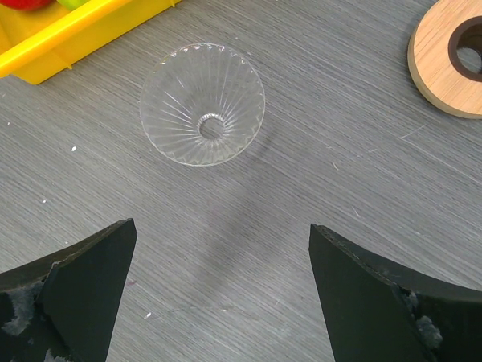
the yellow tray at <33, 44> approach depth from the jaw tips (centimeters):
19.0
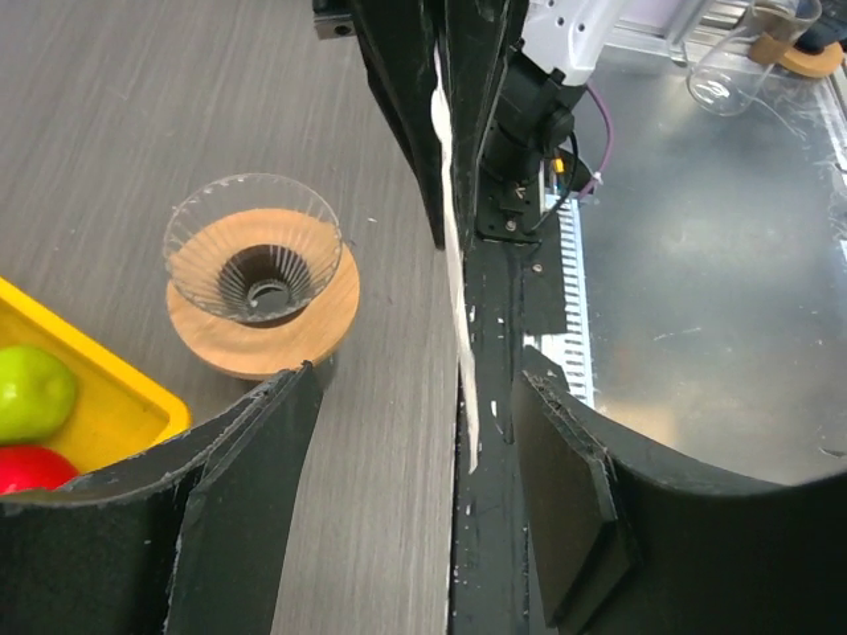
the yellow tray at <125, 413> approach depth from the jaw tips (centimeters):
13.0
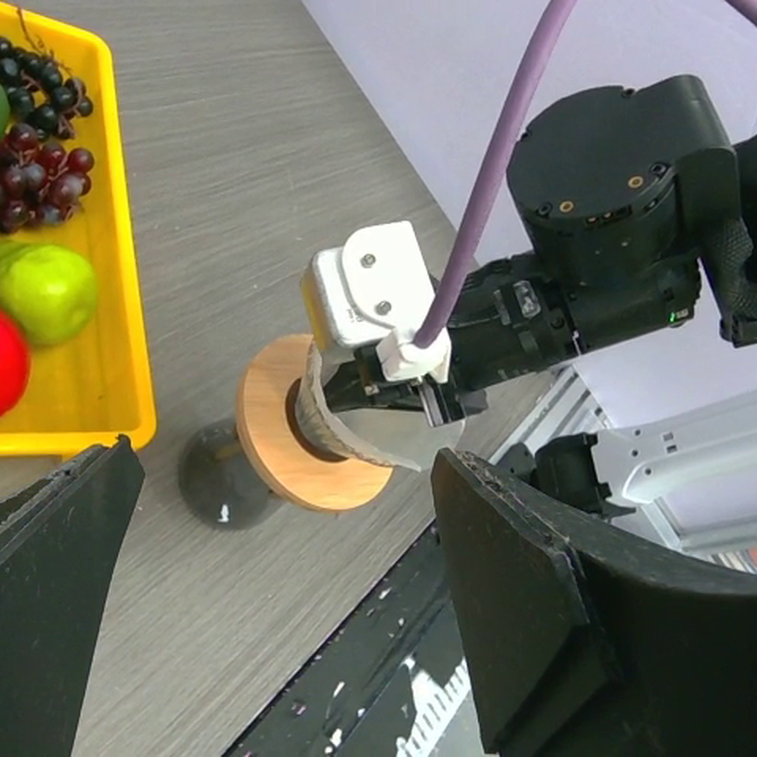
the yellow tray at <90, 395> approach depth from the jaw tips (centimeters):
21.1
